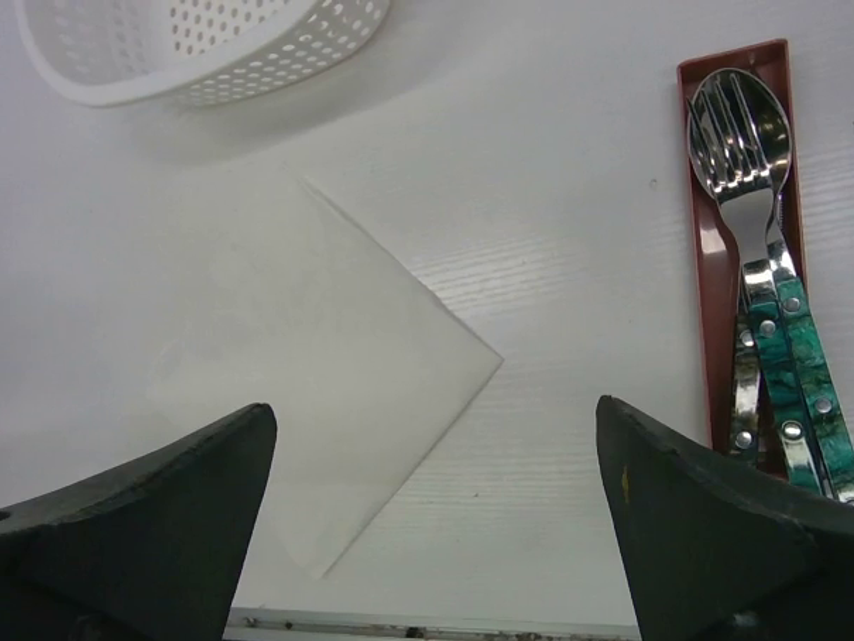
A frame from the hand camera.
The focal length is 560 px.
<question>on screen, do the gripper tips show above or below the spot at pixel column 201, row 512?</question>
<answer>above</answer>
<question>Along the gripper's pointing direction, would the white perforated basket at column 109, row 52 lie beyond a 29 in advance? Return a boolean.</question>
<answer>false</answer>
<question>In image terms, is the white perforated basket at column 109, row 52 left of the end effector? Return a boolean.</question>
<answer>true</answer>
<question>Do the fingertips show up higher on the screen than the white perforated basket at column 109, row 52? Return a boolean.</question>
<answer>false</answer>
